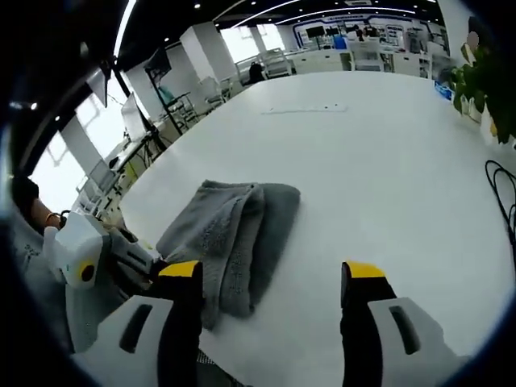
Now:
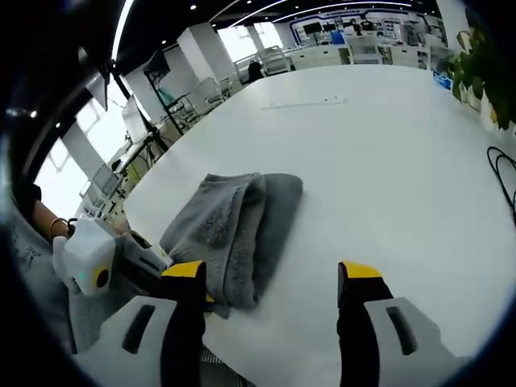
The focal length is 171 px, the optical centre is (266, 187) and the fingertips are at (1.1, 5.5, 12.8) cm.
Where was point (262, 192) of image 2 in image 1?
[261, 203]
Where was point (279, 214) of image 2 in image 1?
[276, 225]
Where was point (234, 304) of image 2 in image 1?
[230, 312]
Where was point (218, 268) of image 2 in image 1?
[216, 277]
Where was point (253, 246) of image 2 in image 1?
[251, 257]
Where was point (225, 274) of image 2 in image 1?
[222, 284]
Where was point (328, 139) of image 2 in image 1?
[327, 148]
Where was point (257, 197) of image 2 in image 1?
[256, 209]
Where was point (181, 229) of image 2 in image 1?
[179, 236]
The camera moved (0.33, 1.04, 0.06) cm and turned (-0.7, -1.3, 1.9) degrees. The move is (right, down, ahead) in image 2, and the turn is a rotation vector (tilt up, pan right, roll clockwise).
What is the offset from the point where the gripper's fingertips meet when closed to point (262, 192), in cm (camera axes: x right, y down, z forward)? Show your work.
Same point in image 1: (261, 203)
Lens distortion: small
With the camera's turn undone = (261, 203) rotated by (0.7, 1.3, -1.9) degrees = (265, 201)
Disparity in y = 201 − 192 = 9 px, too small to triangulate
Estimated depth ≈ 18.4 cm
Right of the camera = (x − centre x) × depth ÷ focal length = (262 − 266) × 18.4 ÷ 171 = -0.4 cm
Down from the camera = (y − centre y) × depth ÷ focal length = (192 − 187) × 18.4 ÷ 171 = 0.5 cm
Offset = (right, down, depth) − fingertips = (-0.4, 0.5, 18.4) − (1.1, 5.5, 12.8) = (-1.5, -5.0, 5.6) cm
Would the fingertips close on that exact spot? no
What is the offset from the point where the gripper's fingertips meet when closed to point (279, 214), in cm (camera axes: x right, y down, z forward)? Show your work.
Same point in image 1: (276, 225)
Lens distortion: small
With the camera's turn undone = (276, 225) rotated by (0.7, 1.3, -1.9) degrees = (281, 222)
Disparity in y = 222 − 214 = 8 px, too small to triangulate
Estimated depth ≈ 21.2 cm
Right of the camera = (x − centre x) × depth ÷ focal length = (279 − 266) × 21.2 ÷ 171 = 1.6 cm
Down from the camera = (y − centre y) × depth ÷ focal length = (214 − 187) × 21.2 ÷ 171 = 3.3 cm
Offset = (right, down, depth) − fingertips = (1.6, 3.3, 21.2) − (1.1, 5.5, 12.8) = (0.5, -2.2, 8.4) cm
Would the fingertips close on that exact spot? no
